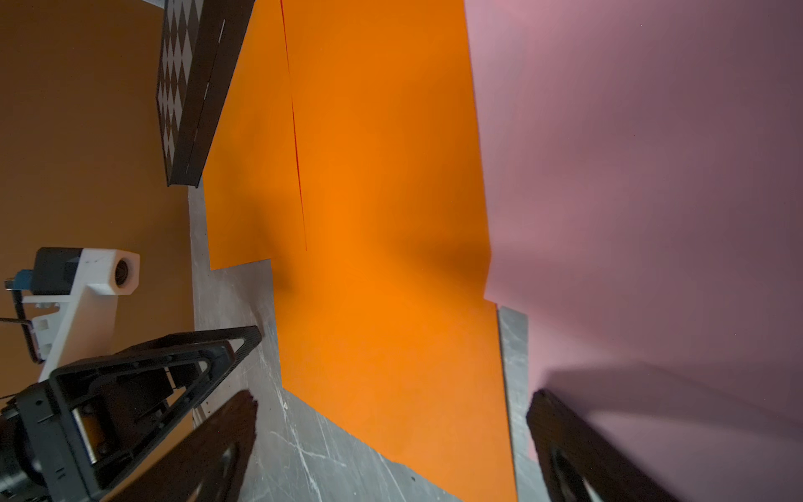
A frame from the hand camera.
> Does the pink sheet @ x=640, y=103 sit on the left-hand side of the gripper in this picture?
Nope
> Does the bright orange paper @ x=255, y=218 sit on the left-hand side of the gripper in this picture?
Yep
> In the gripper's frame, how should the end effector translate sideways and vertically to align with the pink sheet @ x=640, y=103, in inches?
Right by 2.6 in / up by 3.4 in
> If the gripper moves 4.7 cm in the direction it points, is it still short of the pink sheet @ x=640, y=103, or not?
Nope
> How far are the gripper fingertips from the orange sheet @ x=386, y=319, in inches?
About 2.3 in
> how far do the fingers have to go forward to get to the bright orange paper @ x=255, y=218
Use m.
About 0.198 m
